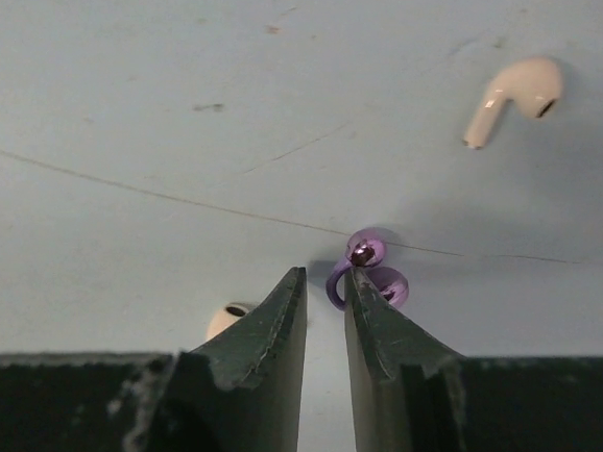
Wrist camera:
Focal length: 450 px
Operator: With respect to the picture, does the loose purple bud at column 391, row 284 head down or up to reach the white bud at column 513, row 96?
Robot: up
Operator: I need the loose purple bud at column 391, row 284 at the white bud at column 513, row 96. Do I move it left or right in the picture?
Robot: right
